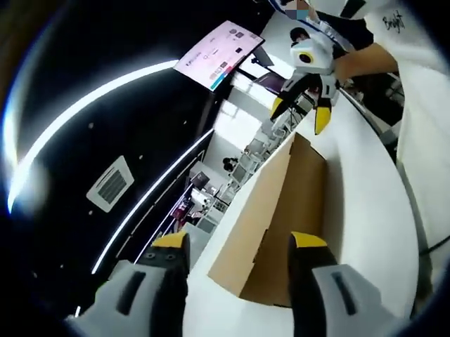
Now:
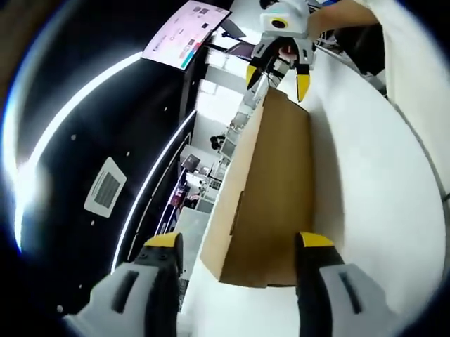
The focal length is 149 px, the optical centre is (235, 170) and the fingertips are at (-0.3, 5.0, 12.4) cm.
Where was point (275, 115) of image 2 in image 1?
[299, 162]
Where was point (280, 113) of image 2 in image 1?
[303, 160]
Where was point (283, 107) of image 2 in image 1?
[306, 155]
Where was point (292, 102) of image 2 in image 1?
[313, 150]
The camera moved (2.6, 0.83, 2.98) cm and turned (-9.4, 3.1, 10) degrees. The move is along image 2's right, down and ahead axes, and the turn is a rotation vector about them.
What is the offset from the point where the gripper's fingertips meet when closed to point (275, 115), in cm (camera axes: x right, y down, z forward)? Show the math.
In image 1: (299, 162)
Lens distortion: small
Corrected for the turn = (299, 162) rotated by (9.4, -3.1, -10) degrees = (287, 127)
Shift in x = 287 - 275 = 12 px
Pixels from centre = 287 - 235 = 52 px
Depth = (focal length * move right - pixels from centre * move ahead) / shift = (149 * 2.6 - 52 * 2.98) / 12 = (387.4 - 154.96) / 12 = 232.44 / 12 = 19.4 cm
Right of the camera ≈ 5.6 cm
Down from the camera ≈ -7.7 cm
Offset = (right, down, depth) - fingertips = (5.6, -7.7, 19.4) - (-0.3, 5.0, 12.4) = (5.9, -12.7, 7.0) cm
If I closed now, would that point be between the fingertips? no
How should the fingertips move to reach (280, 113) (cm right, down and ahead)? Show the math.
In image 1: (303, 160)
Lens distortion: small
Corrected for the turn = (303, 160) rotated by (9.4, -3.1, -10) degrees = (291, 124)
Shift in x = 291 - 280 = 11 px
Pixels from centre = 291 - 235 = 56 px
Depth = (focal length * move right - pixels from centre * move ahead) / shift = (149 * 2.6 - 56 * 2.98) / 11 = (387.4 - 166.88) / 11 = 220.52 / 11 = 20.0 cm
Right of the camera ≈ 6.6 cm
Down from the camera ≈ -8.3 cm
Offset = (right, down, depth) - fingertips = (6.6, -8.3, 20.0) - (-0.3, 5.0, 12.4) = (6.9, -13.3, 7.6) cm
If I closed now, would that point be between the fingertips? no
